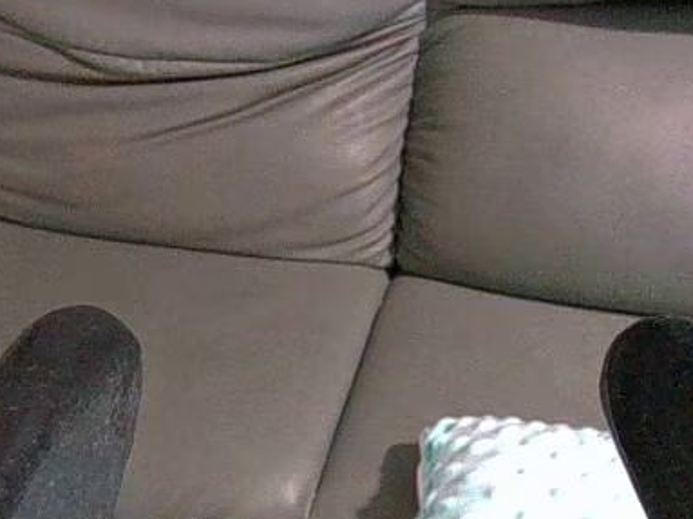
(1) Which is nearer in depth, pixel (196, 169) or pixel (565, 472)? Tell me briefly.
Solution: It's pixel (565, 472).
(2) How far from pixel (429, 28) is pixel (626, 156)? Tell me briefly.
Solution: roughly 207 mm
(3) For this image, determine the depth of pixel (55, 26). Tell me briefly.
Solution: Approximately 637 mm.
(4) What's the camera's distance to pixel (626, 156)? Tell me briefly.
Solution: 628 mm from the camera.
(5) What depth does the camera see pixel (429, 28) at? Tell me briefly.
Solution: 678 mm from the camera.
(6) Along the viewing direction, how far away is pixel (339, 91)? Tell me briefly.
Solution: Depth: 665 mm.
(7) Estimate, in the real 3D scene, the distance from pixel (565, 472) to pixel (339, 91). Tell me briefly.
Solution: Roughly 402 mm in a straight line.
